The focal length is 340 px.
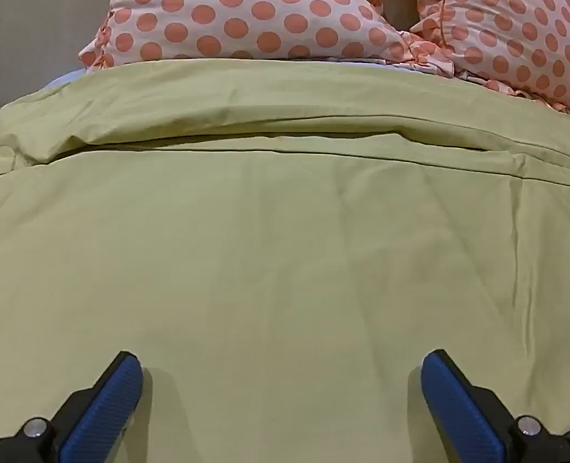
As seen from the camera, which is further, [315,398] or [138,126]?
[138,126]

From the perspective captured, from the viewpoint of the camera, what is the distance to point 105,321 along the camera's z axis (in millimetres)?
121

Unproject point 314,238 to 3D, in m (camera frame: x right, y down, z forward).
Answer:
(0.014, 0.003, 0.156)

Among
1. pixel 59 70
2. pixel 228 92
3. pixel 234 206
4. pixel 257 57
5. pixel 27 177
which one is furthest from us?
pixel 59 70

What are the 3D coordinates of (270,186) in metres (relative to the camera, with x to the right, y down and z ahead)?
(-0.008, -0.025, 0.185)

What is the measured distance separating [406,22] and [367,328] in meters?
0.573

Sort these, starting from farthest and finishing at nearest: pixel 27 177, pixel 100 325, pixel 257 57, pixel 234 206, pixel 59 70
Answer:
pixel 59 70, pixel 257 57, pixel 27 177, pixel 234 206, pixel 100 325

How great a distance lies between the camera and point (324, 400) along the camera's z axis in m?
0.101

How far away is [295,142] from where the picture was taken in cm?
21.9

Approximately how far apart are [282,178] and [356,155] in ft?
0.181

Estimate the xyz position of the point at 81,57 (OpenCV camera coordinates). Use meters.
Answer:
(-0.300, -0.271, 0.388)

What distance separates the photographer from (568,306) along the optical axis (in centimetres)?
12.5

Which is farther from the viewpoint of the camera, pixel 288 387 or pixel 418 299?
pixel 418 299

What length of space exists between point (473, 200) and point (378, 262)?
8.9cm

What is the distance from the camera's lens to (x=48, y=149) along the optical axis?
21.1cm

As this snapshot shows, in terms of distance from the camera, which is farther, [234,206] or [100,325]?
[234,206]

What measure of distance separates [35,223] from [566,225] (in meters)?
0.345

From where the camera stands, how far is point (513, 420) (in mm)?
59

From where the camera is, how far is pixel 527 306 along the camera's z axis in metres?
0.126

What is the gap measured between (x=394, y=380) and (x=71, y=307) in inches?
5.38

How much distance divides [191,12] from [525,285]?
16.91 inches

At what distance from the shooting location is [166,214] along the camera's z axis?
0.554 feet

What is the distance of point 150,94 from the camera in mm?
291
